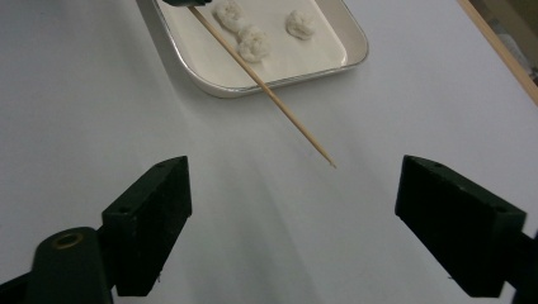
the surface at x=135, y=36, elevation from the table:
0.0 cm
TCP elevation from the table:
4.9 cm
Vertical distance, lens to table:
14.5 cm
